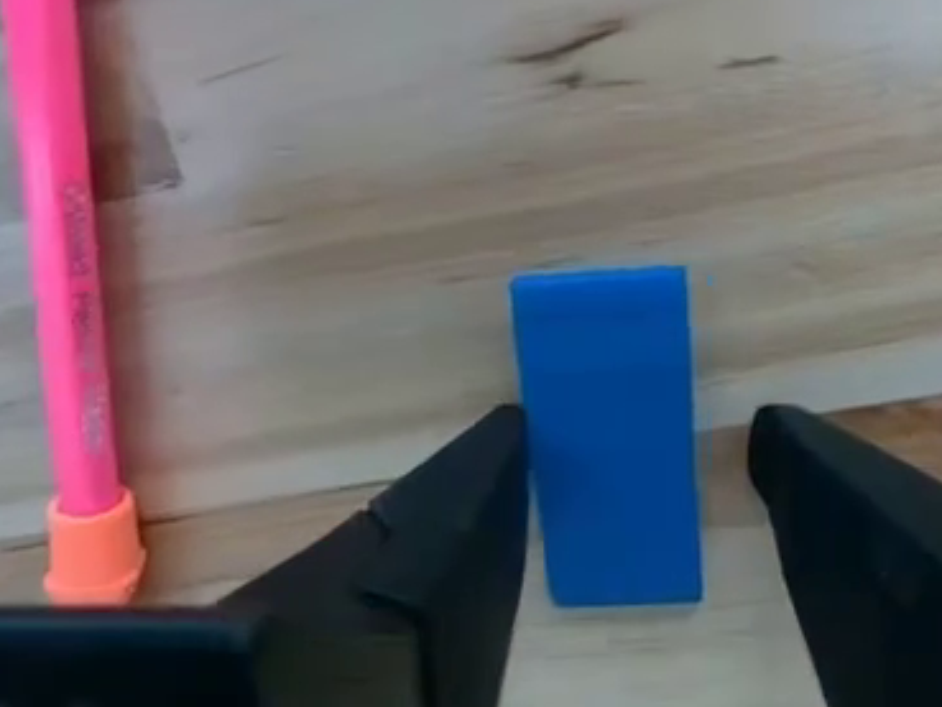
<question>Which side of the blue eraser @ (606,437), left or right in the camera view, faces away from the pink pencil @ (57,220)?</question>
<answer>Right</answer>
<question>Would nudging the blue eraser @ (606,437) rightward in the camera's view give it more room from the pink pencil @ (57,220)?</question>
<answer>Yes</answer>
